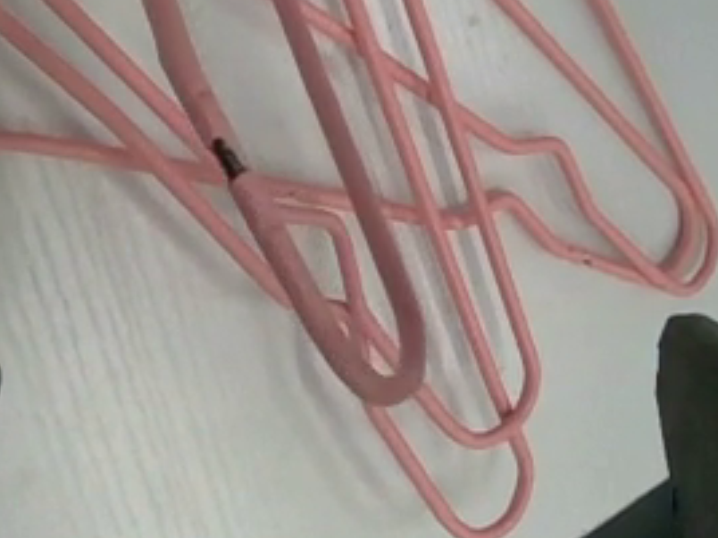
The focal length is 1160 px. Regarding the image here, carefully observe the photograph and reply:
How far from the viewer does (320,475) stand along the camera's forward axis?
0.293 metres

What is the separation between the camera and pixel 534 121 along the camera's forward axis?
324 millimetres

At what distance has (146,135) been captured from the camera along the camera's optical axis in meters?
0.262

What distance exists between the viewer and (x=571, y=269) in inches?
13.14

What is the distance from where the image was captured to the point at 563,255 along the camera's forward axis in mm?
328

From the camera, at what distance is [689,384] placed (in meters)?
0.137

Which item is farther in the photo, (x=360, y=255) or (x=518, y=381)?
(x=518, y=381)

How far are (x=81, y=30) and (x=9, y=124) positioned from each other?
27 mm

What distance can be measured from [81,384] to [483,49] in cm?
13.9

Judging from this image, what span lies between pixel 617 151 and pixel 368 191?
3.50 inches

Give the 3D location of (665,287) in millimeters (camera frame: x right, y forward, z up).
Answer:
(91, 348, -5)

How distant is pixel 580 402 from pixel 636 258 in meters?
0.045

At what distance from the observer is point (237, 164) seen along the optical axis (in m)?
0.274

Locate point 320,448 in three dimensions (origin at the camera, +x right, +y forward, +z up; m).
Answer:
(-0.010, 0.292, -0.044)

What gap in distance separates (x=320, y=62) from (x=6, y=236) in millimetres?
88

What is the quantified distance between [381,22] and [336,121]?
0.029 meters

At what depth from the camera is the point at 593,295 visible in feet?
1.111

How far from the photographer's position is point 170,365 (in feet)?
0.880

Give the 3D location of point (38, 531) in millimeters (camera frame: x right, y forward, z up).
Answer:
(-70, 254, -57)
